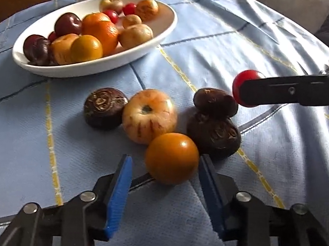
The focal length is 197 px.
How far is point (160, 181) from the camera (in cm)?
12.9
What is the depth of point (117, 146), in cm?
16.3
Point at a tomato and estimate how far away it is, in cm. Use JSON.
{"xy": [237, 88], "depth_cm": 14.3}
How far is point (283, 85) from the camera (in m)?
0.112
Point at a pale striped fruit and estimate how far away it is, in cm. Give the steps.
Location: (150, 115)
Edges: (123, 128), (172, 103)
Apparent size = √((172 - 123)² + (128 - 103)²) = 55 px
Real size ≈ 4.4 cm
Depth = focal length × real size / apparent size = 197 × 4.4 / 55 = 15.8 cm
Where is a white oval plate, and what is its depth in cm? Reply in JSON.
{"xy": [91, 70], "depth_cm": 19.2}
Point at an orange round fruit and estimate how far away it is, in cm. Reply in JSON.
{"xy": [171, 157], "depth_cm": 12.0}
